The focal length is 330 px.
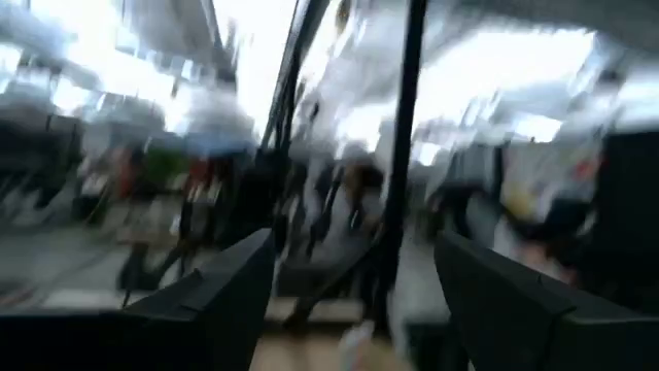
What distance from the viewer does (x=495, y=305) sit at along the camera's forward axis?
0.074 m

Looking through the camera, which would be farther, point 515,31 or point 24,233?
point 24,233

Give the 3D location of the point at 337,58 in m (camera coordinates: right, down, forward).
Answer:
(0.050, -1.146, 2.942)

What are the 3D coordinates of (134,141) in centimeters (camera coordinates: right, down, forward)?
(-221.4, -51.8, 371.3)

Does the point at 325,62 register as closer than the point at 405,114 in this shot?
No

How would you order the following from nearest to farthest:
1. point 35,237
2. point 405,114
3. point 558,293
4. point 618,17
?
point 558,293 → point 405,114 → point 618,17 → point 35,237

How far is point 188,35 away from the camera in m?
3.202

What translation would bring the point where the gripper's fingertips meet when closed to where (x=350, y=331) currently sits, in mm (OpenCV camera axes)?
(34, 317, 669)

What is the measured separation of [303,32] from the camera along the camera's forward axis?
269.5cm

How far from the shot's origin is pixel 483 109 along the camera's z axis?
116.85 inches

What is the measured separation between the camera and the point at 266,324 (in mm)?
761

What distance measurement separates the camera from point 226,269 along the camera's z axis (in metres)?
0.074

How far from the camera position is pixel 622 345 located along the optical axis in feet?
0.153

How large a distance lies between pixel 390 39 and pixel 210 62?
1.792 metres

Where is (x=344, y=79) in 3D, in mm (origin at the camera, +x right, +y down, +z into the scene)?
(117, -988, 3049)

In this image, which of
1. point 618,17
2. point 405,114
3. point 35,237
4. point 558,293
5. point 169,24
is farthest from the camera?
point 35,237

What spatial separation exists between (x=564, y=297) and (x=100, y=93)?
446.1cm

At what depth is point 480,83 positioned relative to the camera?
111.92 inches

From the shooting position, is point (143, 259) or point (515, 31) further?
point (515, 31)

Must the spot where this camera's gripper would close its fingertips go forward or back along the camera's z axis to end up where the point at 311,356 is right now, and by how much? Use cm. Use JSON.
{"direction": "forward", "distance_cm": 56.6}

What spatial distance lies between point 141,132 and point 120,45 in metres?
0.895

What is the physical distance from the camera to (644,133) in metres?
0.825

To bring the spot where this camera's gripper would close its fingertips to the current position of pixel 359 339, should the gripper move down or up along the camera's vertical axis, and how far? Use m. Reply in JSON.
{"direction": "down", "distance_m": 0.276}

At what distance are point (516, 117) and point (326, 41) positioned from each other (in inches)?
72.56

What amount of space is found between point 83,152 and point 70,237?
3.159ft

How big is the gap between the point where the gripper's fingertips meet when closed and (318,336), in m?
0.726

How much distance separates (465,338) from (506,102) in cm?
331.5
